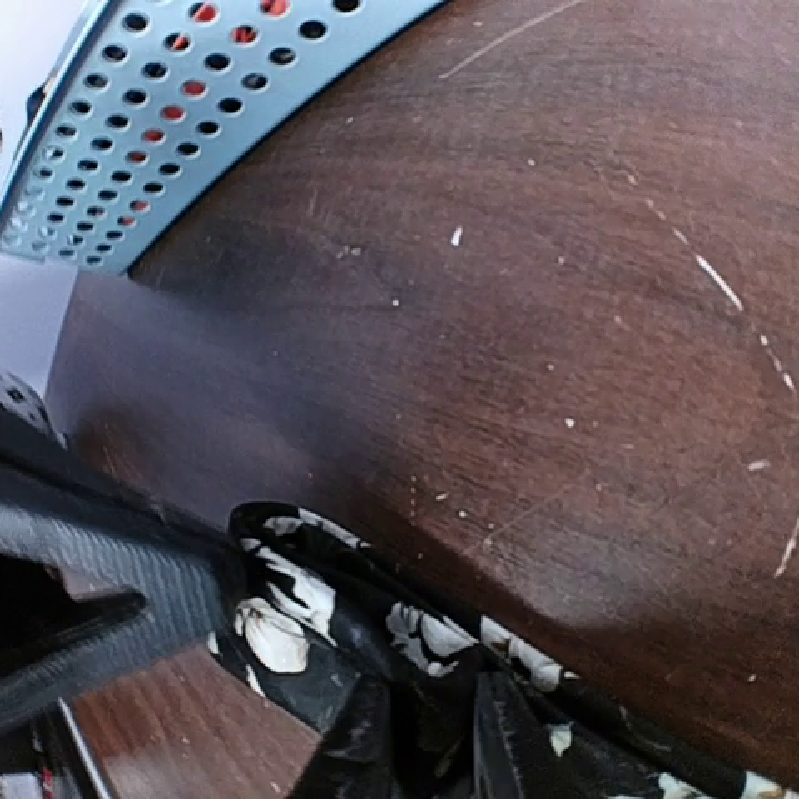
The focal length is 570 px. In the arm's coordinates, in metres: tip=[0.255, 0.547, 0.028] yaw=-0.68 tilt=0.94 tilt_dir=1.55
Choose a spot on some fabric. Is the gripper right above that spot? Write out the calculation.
Fabric: pixel (428, 703)
Where the gripper would land: (432, 699)
Offset right in the picture ≈ 0.001 m
Offset up in the picture ≈ 0.001 m
Picture right, in the arm's axes = (cos(yaw), sin(yaw)) = (cos(-0.68), sin(-0.68)) = (0.778, -0.629)
Picture up, in the arm's axes = (-sin(yaw), cos(yaw)) = (0.629, 0.778)
Move = offset right * picture right + offset up * picture up = 0.001 * (0.778, -0.629) + 0.001 * (0.629, 0.778) = (0.001, 0.000) m
New position = tip + move = (0.255, 0.547) + (0.001, 0.000) = (0.256, 0.547) m
Distance to move = sqrt(0.001^2 + 0.000^2) = 0.001 m
Lined up (within 0.02 m)? 0.001 < 0.02, so yes
